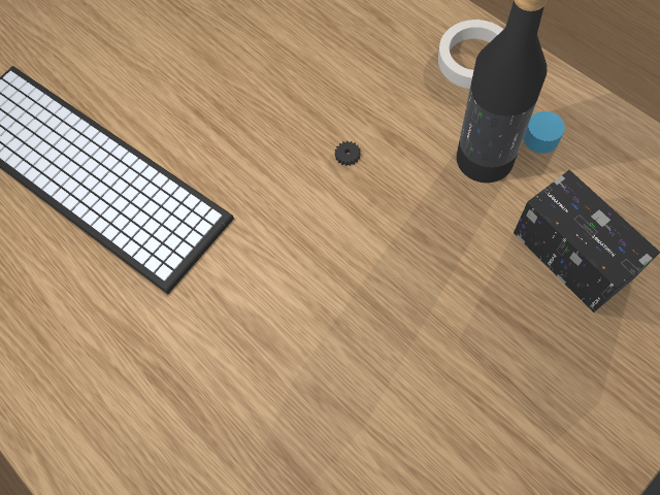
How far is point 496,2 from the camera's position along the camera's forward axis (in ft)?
7.114

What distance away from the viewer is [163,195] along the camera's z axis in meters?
0.865

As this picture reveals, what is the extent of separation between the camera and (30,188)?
0.887 m

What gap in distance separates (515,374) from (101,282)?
1.715 ft

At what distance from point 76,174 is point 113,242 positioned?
0.122 m

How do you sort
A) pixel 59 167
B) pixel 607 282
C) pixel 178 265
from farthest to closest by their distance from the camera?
pixel 59 167, pixel 178 265, pixel 607 282

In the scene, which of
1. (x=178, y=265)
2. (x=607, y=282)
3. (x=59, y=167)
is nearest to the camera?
(x=607, y=282)

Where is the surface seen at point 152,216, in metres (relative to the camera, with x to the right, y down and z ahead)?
(-0.232, -0.041, 0.857)

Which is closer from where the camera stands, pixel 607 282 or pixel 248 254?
pixel 607 282

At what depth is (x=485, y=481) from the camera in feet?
2.341

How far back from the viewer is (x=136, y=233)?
84.8cm

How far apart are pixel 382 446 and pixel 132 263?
381 millimetres

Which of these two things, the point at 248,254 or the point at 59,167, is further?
the point at 59,167

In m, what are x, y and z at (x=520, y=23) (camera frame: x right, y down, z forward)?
(0.182, -0.214, 0.626)

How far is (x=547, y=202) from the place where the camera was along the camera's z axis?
0.747 m

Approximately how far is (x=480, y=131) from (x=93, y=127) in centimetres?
52.9

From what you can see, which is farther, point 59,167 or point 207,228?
point 59,167

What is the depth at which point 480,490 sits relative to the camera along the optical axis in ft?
2.330

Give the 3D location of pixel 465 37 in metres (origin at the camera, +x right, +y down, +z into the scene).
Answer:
(0.197, -0.304, 0.951)

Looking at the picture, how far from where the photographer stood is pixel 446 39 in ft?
3.044

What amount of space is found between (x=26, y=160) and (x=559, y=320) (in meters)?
0.733

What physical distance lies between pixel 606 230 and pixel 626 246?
27mm

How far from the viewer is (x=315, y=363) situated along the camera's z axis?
2.553 feet
